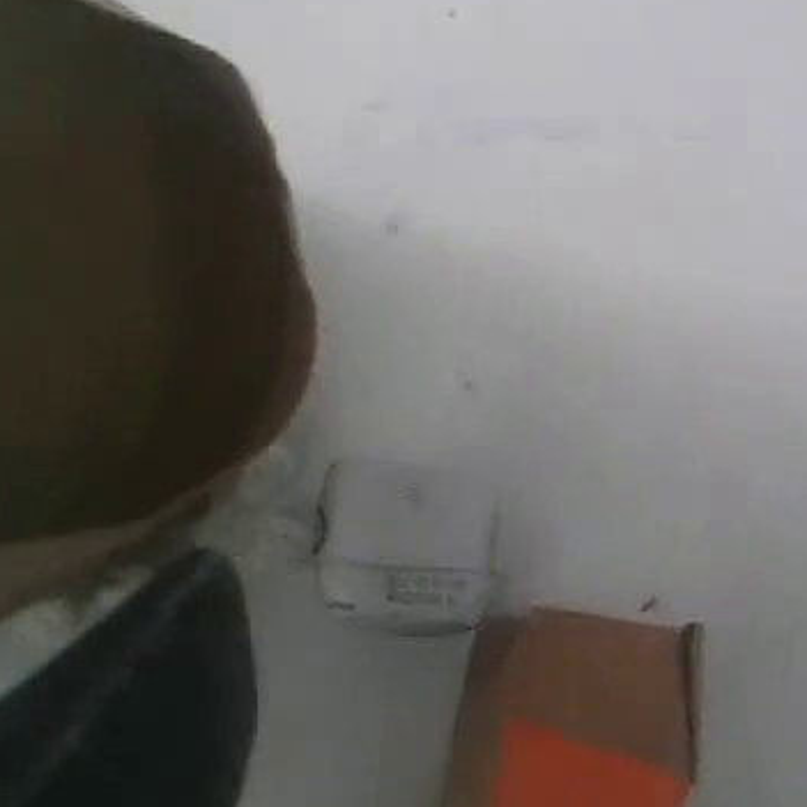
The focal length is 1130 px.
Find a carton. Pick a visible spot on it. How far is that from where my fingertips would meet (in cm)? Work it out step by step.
Where the fingertips would meet: pixel (575, 641), depth ≈ 12.0 cm
Carton: pixel (405, 546), depth ≈ 30.7 cm
Forward = object depth - fingertip depth = 30.7 - 12.0 = 18.7 cm
Right of the fingertips ≈ -4.4 cm
Down from the fingertips ≈ 2.7 cm
Total distance = sqrt(forward^2 + right^2 + down^2) = sqrt(18.7^2 + (-4.4)^2 + 2.7^2) = 19.4 cm
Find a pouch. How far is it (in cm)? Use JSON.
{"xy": [578, 789], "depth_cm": 26.4}
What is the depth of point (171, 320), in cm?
19.1
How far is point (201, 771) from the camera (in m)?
0.110
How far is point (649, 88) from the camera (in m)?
0.477
